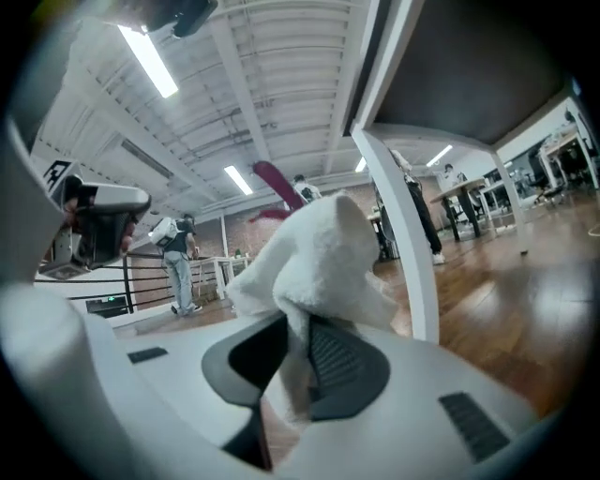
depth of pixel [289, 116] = 2.1 m
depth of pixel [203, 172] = 2.9 m
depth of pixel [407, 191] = 0.3 m
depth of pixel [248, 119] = 1.7 m
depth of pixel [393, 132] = 0.3 m
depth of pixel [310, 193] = 1.8 m
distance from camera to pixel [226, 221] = 4.1 m
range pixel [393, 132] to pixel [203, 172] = 3.9 m
